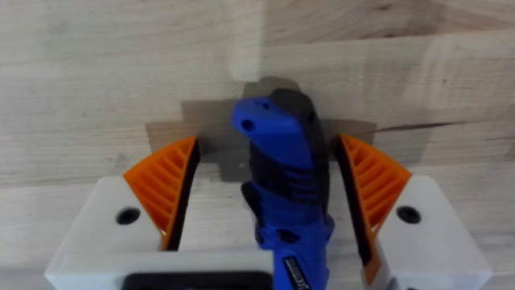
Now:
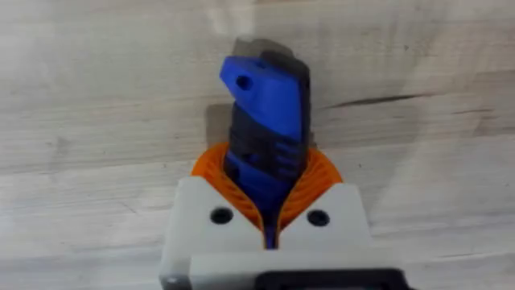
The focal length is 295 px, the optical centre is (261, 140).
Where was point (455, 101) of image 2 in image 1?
[488, 129]
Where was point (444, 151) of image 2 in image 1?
[474, 173]
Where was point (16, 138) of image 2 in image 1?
[82, 154]
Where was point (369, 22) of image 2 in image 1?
[411, 58]
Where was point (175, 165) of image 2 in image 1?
[221, 181]
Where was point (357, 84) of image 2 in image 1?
[396, 112]
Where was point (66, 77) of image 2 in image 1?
[133, 102]
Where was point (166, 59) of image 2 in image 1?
[224, 88]
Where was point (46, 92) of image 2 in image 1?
[114, 114]
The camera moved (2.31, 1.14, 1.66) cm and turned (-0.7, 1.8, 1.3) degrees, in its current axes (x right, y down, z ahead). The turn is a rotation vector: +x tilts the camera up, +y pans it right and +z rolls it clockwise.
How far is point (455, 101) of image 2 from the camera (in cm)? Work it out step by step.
Same point in image 1: (488, 129)
Lens distortion: small
With the camera's turn undone = (488, 129) rotated by (0.7, -1.8, -1.3) degrees = (473, 121)
Disparity in y = 121 - 101 = 20 px
Pixels from centre = 121 - 140 = -19 px
Depth = (focal length * move down - pixels from centre * move ahead) / disparity = (295 * 1.14 - (-19) * 1.66) / 20 = (336.3 - (-31.54)) / 20 = 367.84 / 20 = 18.4 cm
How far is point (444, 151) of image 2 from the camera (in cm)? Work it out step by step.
Same point in image 1: (474, 173)
Lens distortion: small
With the camera's turn undone = (474, 173) rotated by (0.7, -1.8, -1.3) degrees = (461, 164)
Disparity in x = 461 - 444 = 17 px
Pixels from centre = 461 - 261 = 200 px
Depth = (focal length * move right - pixels from centre * move ahead) / disparity = (295 * 2.31 - 200 * 1.66) / 17 = (681.45 - 332) / 17 = 349.45 / 17 = 20.6 cm
